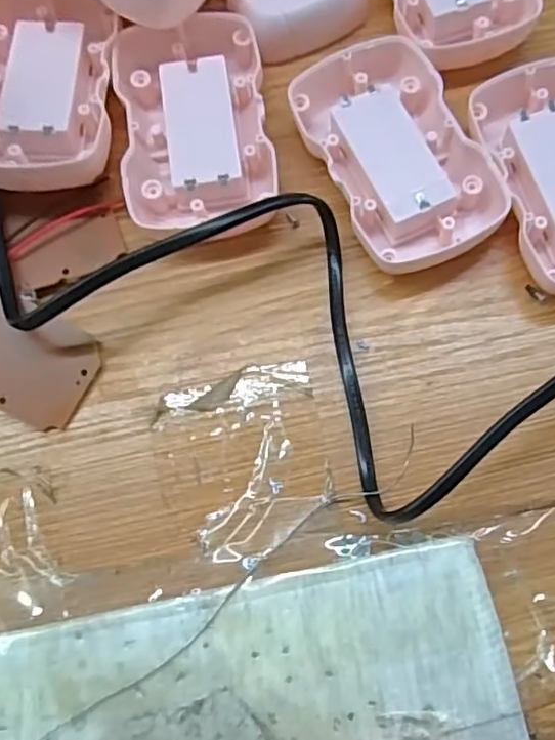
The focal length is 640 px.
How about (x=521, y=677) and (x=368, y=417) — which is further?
(x=368, y=417)

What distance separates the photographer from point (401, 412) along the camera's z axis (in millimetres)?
220

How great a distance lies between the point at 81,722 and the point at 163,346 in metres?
0.126

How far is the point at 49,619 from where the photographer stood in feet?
0.689

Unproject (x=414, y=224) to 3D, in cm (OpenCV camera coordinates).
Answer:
(5.1, -5.3, 23.6)

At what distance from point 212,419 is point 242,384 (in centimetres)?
1.6

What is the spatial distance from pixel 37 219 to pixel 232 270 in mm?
74

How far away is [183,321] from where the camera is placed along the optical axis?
9.52 inches

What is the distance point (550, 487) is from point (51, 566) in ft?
0.557

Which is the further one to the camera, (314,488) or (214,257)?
(214,257)

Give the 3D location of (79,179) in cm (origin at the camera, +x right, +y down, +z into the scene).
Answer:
(-7.1, -6.8, 25.2)

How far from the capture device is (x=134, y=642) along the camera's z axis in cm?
20.2

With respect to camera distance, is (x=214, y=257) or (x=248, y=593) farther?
(x=214, y=257)

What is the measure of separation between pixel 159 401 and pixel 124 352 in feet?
0.078

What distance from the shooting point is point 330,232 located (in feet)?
0.779

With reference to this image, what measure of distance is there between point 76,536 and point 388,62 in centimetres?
21.0

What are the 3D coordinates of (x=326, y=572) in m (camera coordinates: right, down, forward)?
(0.016, 0.066, 0.201)

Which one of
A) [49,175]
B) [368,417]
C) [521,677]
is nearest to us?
[521,677]

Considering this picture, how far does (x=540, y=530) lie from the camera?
0.656ft

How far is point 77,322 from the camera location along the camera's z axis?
0.808 ft

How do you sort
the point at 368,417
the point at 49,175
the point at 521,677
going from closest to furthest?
the point at 521,677, the point at 368,417, the point at 49,175

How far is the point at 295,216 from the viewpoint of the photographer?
9.75 inches

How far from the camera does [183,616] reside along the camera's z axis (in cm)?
20.2
